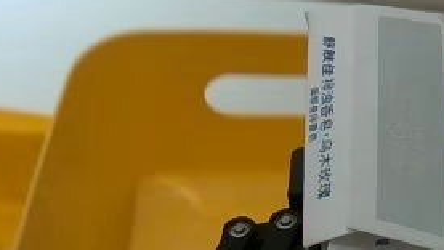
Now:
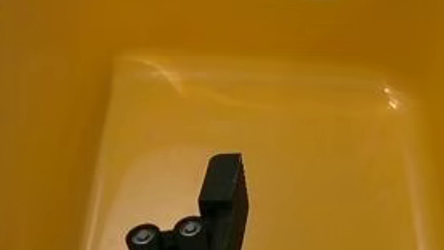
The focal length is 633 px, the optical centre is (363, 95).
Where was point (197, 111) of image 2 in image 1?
[215, 225]
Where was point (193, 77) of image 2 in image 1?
[210, 194]
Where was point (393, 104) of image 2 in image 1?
hidden
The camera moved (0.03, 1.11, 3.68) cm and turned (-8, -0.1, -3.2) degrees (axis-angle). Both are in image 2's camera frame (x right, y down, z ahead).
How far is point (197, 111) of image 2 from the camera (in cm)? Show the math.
Match in image 1: (215, 225)
Lens distortion: small
Without the rotation = (215, 225) rotated by (8, 0.1, 3.2) degrees = (214, 127)
Parallax in x = 214 − 197 = 17 px
Pixels from centre = 214 − 363 = -149 px
Depth = (focal length × move right − pixels from centre × move ahead) / parallax = (633 × 0.03 − (-149) × 3.68) / 17 = (18.99 − (-548.32)) / 17 = 567.31 / 17 = 33.4 cm
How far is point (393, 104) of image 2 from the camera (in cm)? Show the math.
Match in image 1: hidden, so can't triangulate
Estimated depth ≈ 36.2 cm
